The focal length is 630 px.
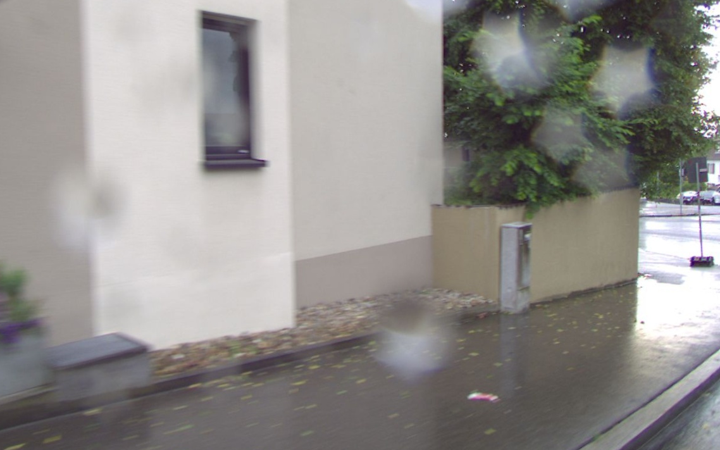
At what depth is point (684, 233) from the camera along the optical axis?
97.6ft

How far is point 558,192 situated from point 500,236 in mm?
1990

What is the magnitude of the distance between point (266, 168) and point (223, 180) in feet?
1.68

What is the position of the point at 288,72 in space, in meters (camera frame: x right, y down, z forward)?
(-0.68, -1.38, 5.85)

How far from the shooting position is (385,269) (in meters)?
8.07

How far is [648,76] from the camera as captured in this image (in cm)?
1156

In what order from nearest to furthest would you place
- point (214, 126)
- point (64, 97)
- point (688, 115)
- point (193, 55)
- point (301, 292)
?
1. point (64, 97)
2. point (193, 55)
3. point (214, 126)
4. point (301, 292)
5. point (688, 115)

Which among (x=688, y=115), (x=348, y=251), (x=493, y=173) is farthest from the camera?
(x=688, y=115)

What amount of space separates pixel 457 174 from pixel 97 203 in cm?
630

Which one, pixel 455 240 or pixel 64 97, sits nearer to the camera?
pixel 64 97

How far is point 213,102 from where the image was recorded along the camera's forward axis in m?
5.95

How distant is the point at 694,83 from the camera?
458 inches

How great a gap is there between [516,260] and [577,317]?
8.54 ft

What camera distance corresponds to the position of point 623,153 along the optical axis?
460 inches

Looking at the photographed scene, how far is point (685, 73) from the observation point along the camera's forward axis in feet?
37.1

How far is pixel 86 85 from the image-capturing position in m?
4.21

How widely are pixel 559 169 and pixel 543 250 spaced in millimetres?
1234

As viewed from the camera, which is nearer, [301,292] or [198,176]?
[198,176]

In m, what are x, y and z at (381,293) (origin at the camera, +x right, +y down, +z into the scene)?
(0.25, 0.81, 8.01)

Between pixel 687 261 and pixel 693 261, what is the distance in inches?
5.2

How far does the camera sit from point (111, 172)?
4.45 m

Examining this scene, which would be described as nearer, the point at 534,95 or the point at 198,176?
the point at 198,176

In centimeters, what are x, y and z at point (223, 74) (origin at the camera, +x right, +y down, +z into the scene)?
(-131, -139, 585)
